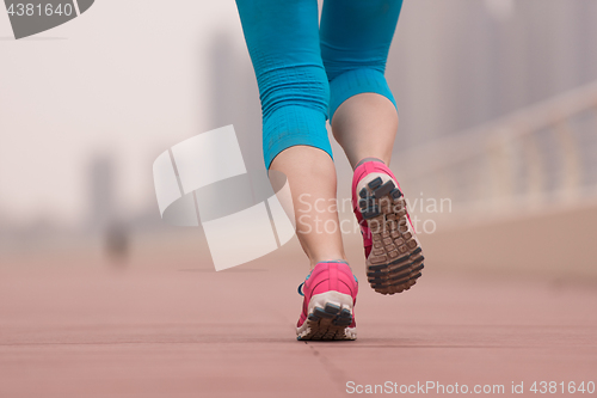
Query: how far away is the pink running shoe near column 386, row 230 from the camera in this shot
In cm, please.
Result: Approximately 158 cm.
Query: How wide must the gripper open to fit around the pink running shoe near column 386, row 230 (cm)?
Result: Approximately 8 cm.
